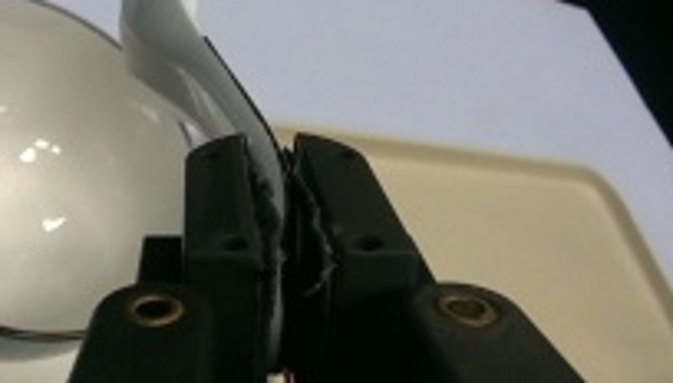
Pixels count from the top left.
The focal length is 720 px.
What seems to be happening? A black gripper seems to be holding a pale, curved object, perhaps to move it.
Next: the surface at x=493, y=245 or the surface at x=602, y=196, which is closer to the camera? the surface at x=493, y=245
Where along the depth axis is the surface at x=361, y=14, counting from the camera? 0.505 m
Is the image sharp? No, it is rather blurry and low in resolution.
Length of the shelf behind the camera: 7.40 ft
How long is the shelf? The shelf is 7.40 ft long.
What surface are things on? A plain white surface
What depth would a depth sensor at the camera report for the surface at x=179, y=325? 0.068 m
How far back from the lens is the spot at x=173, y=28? 0.132 m
